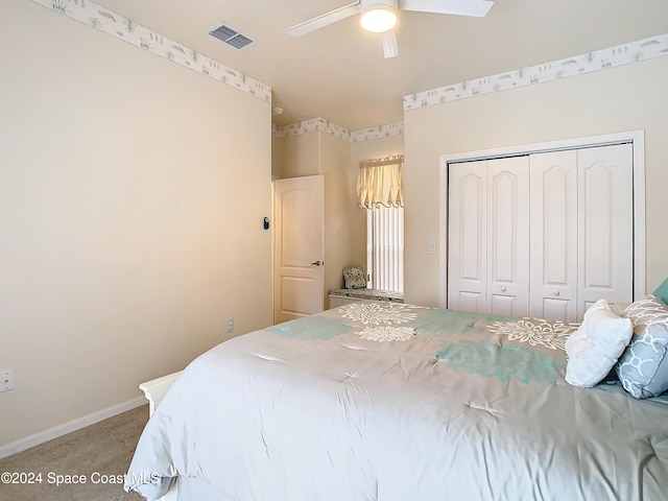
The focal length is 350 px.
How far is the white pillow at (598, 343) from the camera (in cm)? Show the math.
Edges: (618, 313), (568, 383)
True size ~ 26.4 cm
Apparent size = sqrt((618 - 568)**2 + (383 - 313)**2) = 86 px
Distance = focal length * true size / apparent size = 350 * 26.4 / 86 = 107.4 cm
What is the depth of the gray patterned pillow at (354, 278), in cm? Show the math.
Edges: (343, 278), (365, 278)
True size ~ 29.1 cm
Apparent size = 365 - 343 = 22 px
Distance = focal length * true size / apparent size = 350 * 29.1 / 22 = 463.0 cm
